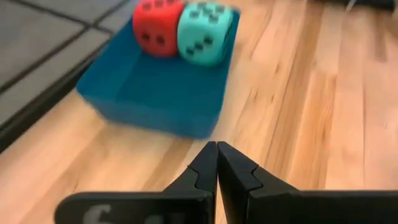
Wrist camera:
Straight-line range from the fingertips to the red die at [158, 26]: 29 cm.
For alignment with the teal tray at [156, 93], the direction of travel is left.
You point straight at the turquoise die at [204, 32] after moving 0 cm to the left and 7 cm up.
The teal tray at [156, 93] sits 33 cm from the camera.
The forward distance from the fingertips along the tool axis to the turquoise die at [204, 32] is 25 cm.
